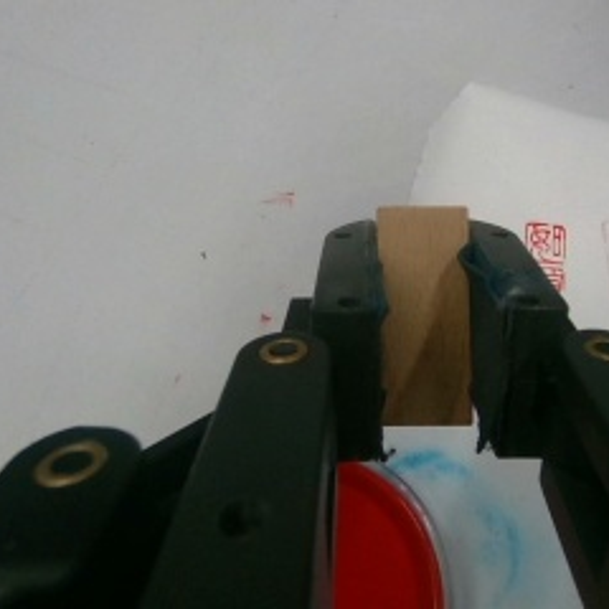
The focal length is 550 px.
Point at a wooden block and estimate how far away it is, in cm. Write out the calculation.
Location: (422, 234)
Endpoints: (423, 209), (426, 424)
Apparent span = √((426 − 423)² + (424 − 209)²) = 215 px
Physical span ≈ 4.0 cm
Distance from the camera = focal length × physical span / apparent span = 550 × 4.0 / 215 = 10.2 cm
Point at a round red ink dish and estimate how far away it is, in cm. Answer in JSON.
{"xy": [389, 574], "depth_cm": 14.3}
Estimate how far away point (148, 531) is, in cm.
6.3
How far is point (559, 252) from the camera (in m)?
0.18
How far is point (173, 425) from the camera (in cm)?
17.2
